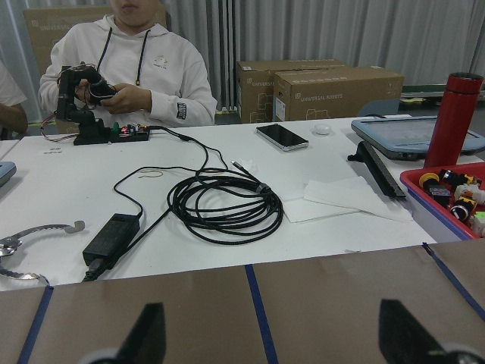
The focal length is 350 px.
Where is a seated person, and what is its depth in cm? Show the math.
Position in the image: (129, 76)
Edges: (51, 62), (204, 64)
Span in pixels = √((204 - 51)² + (64 - 62)²) = 153 px
Physical span ≈ 55.3 cm
Distance from the camera = focal length × physical span / span in pixels = 350 × 55.3 / 153 = 126.5 cm
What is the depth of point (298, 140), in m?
0.945
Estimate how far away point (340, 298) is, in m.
0.401
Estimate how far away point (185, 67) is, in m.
1.308
